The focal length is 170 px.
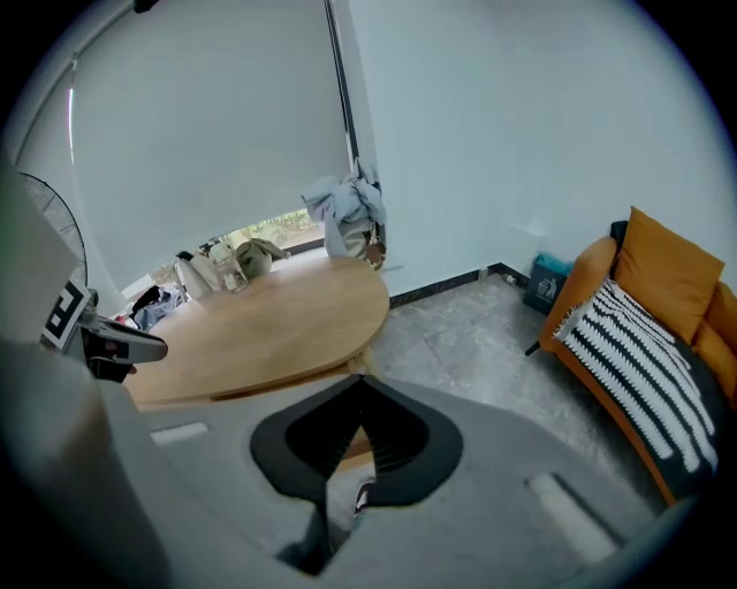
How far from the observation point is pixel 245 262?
609 millimetres

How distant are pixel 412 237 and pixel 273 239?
864 mm

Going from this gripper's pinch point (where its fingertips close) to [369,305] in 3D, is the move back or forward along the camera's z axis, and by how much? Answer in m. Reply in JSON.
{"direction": "forward", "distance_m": 0.297}

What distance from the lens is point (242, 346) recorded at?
34.2 centimetres

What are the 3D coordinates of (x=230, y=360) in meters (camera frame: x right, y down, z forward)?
(-0.296, 0.157, 0.311)

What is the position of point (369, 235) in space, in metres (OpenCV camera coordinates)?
(0.015, -0.234, 0.728)

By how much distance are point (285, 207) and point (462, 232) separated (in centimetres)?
99.2

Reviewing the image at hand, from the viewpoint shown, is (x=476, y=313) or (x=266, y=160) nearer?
(x=266, y=160)

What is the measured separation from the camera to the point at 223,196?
657 mm

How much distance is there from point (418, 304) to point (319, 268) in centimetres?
67.6

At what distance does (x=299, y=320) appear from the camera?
0.394 m

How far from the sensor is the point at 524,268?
96.0 centimetres

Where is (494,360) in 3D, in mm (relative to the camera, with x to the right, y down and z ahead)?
(584, 323, 649)

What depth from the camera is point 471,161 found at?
69.6 cm

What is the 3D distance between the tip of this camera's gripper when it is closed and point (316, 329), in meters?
0.276

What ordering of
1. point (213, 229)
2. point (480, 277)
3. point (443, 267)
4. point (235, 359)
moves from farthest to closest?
point (480, 277) → point (443, 267) → point (213, 229) → point (235, 359)

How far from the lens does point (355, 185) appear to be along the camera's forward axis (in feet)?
1.936

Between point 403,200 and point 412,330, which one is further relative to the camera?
point 412,330

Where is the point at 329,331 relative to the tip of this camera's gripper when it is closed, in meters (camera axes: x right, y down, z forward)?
(-0.067, 0.035, 0.246)

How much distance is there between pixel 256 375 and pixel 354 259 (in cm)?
47.5

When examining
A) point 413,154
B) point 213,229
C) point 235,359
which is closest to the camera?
point 235,359

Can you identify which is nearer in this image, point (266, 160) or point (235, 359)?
point (235, 359)

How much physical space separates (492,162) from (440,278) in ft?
2.516

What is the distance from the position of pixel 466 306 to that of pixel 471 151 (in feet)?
2.834

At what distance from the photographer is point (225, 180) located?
0.620m

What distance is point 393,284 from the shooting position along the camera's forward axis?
0.956 m

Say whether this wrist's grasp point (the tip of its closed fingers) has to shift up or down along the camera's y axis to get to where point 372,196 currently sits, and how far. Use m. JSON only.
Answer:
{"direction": "up", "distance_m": 0.372}
